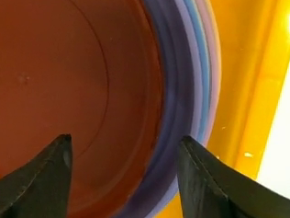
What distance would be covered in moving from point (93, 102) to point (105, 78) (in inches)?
0.60

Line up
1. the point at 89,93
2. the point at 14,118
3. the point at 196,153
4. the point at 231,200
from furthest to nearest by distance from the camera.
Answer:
the point at 14,118 > the point at 89,93 > the point at 196,153 > the point at 231,200

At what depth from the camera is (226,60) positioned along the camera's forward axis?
227 millimetres

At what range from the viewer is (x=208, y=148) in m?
0.247

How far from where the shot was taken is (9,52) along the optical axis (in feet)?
0.643

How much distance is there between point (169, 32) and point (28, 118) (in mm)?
100

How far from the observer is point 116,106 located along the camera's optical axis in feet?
0.599

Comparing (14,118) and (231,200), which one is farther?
(14,118)

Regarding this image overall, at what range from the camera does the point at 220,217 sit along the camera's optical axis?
81 mm

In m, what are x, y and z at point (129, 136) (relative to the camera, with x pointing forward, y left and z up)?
(0.183, 0.008, -0.014)

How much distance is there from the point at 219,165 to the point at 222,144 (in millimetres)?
138

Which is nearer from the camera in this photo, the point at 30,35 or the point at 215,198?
the point at 215,198

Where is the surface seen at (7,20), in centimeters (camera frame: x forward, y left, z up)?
(19.1, 7.5, 4.8)

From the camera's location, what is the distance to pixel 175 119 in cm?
16.5

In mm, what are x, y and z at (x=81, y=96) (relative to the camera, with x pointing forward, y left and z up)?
(190, 34, 6)

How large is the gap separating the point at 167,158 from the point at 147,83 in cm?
3.6

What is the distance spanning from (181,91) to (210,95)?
17mm

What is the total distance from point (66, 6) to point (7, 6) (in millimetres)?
36

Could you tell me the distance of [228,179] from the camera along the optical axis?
9.7 cm

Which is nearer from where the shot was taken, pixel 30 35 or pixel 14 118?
pixel 30 35

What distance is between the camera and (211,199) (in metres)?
0.089

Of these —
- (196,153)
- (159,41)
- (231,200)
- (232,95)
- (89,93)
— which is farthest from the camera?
(232,95)

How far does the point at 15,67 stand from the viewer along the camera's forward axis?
0.650 ft
